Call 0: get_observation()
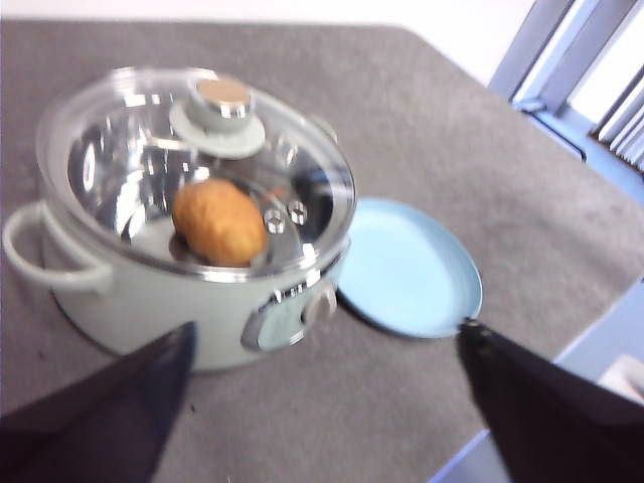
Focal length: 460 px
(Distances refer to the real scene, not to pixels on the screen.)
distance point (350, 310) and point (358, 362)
6.1 cm
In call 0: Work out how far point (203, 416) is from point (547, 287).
47.3 cm
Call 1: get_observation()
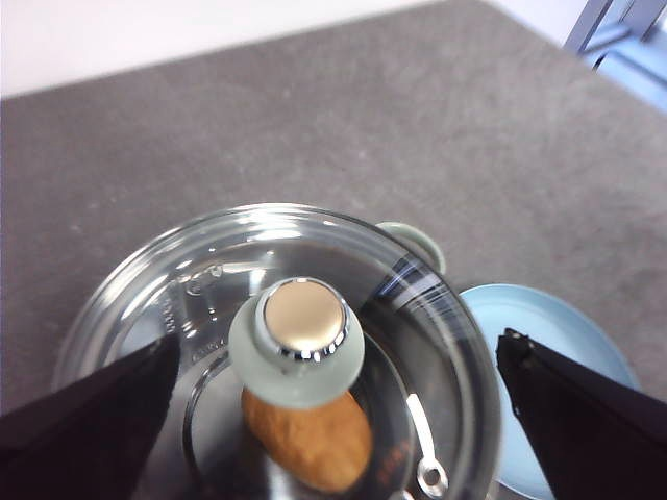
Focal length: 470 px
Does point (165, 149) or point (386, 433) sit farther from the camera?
point (165, 149)
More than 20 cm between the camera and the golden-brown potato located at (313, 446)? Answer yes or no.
yes
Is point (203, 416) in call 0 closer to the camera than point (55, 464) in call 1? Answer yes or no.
no
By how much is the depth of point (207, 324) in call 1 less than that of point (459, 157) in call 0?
45.6 cm
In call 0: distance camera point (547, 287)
61.6 cm
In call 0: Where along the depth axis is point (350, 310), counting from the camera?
48.1 cm
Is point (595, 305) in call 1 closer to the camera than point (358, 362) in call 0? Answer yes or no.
no
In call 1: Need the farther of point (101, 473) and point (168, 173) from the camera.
point (168, 173)
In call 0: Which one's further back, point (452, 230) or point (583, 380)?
point (452, 230)
